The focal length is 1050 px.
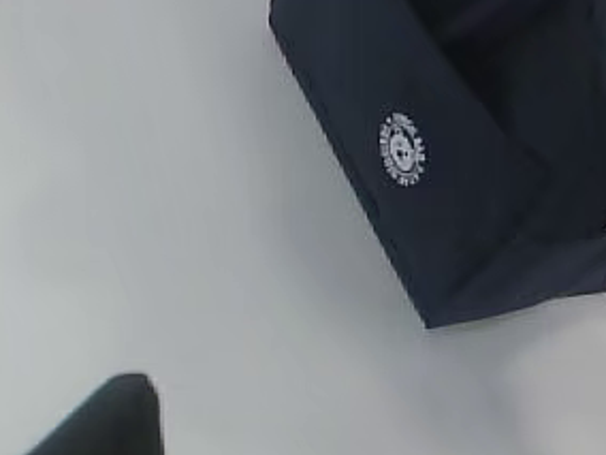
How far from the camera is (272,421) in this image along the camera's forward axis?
0.467m

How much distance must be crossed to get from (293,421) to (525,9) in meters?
0.205

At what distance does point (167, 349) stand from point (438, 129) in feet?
0.505

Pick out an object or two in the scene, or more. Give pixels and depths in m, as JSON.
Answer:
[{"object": "round white logo", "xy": [404, 146], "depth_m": 0.481}]

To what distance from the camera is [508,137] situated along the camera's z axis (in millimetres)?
421

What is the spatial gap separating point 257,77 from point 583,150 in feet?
0.724

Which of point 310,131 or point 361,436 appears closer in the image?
point 361,436

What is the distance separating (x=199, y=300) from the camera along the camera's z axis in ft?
1.603

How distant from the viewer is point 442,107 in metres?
0.447

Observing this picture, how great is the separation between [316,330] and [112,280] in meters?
0.096

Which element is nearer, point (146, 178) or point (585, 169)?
point (585, 169)

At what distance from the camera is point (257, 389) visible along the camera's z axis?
0.473 meters

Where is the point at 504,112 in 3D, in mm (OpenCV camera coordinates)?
(83, -47, 423)

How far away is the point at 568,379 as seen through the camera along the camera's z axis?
512 millimetres

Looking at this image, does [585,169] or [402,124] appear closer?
[585,169]

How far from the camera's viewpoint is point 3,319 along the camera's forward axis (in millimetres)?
463

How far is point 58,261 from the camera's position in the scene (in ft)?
1.585

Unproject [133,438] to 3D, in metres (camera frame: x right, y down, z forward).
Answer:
(-0.017, 0.021, 0.107)
